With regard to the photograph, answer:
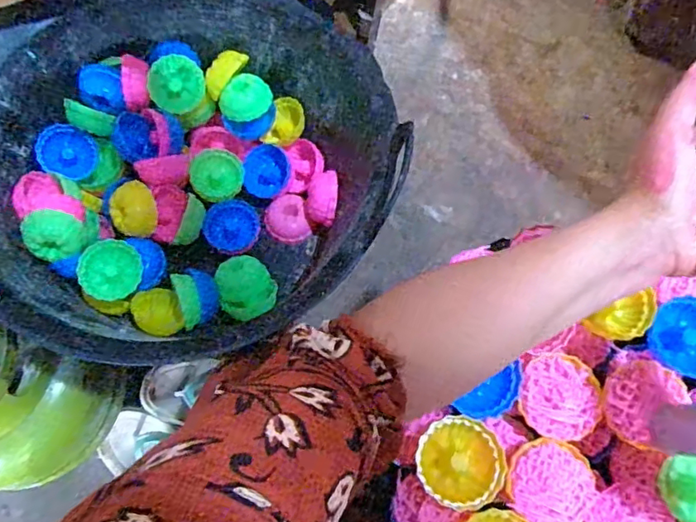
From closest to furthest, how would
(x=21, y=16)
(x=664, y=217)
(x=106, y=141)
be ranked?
1. (x=664, y=217)
2. (x=21, y=16)
3. (x=106, y=141)

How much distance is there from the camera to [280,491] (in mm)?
237

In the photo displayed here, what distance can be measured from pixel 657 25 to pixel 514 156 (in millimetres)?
407

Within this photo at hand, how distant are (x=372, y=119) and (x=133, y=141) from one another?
0.275 m

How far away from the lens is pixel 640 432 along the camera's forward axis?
407 mm

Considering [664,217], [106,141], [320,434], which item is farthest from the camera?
[106,141]

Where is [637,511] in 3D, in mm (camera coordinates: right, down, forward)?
(195, 170, 385)

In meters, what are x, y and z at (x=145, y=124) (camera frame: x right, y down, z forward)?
(-0.232, -0.156, 0.633)

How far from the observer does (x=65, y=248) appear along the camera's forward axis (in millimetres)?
550

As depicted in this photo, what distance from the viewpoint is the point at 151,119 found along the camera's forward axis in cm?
63.5

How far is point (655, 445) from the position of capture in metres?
0.402

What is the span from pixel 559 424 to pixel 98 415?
53.3 cm

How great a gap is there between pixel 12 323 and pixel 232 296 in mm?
215

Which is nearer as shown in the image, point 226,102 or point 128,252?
point 128,252

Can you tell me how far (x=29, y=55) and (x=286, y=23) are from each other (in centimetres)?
27.0

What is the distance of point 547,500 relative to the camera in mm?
382

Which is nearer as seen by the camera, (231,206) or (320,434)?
(320,434)

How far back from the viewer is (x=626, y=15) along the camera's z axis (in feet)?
3.581

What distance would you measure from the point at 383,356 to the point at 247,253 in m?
0.358

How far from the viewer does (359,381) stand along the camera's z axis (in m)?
0.304

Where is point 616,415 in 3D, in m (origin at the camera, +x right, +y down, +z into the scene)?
(0.193, 0.112, 0.412)

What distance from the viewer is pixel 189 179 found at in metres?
0.643

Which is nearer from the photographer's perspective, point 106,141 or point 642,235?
point 642,235
